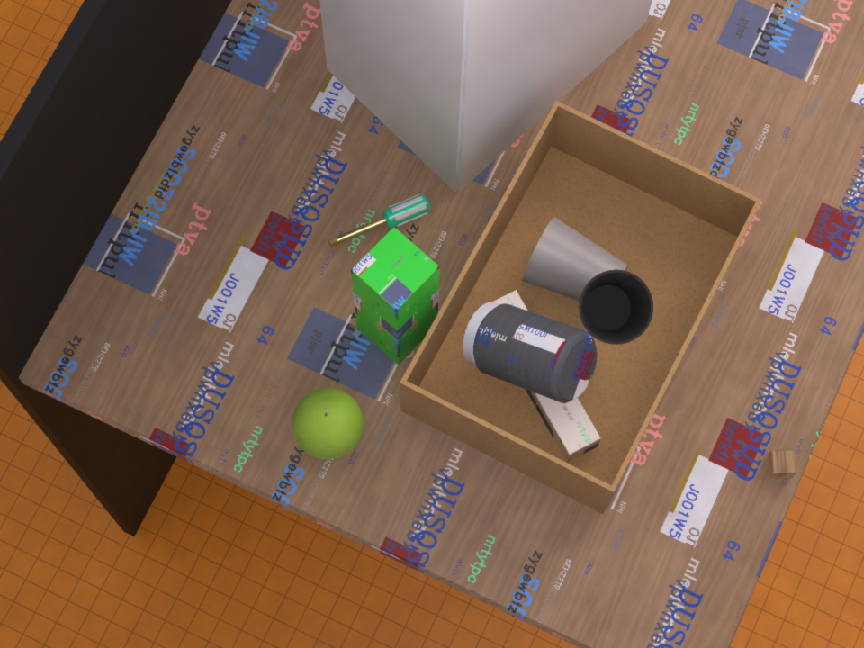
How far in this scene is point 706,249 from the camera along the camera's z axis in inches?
84.99

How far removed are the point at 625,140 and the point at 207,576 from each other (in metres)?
1.240

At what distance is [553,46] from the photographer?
2030mm

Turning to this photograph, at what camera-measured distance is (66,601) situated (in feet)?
9.722

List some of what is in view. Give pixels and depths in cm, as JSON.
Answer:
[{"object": "cup", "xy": [616, 307], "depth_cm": 206.2}, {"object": "block", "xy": [781, 463], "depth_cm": 205.7}]

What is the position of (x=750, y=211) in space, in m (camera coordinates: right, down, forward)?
(0.364, -0.129, 2.082)

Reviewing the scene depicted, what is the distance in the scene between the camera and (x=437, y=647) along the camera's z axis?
2.945 meters

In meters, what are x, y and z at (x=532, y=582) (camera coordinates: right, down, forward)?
(0.112, 0.290, 2.041)

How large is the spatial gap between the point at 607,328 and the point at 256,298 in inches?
16.29

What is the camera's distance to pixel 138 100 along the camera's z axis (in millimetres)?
2087

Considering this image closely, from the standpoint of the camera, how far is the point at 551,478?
2.033m

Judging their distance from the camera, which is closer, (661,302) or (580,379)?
(580,379)

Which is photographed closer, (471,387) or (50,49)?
(471,387)

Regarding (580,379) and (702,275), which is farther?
(702,275)

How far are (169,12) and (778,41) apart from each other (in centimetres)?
74.7

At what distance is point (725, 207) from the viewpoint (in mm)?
2106

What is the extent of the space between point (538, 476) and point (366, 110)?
0.501 m

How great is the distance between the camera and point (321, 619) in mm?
2957
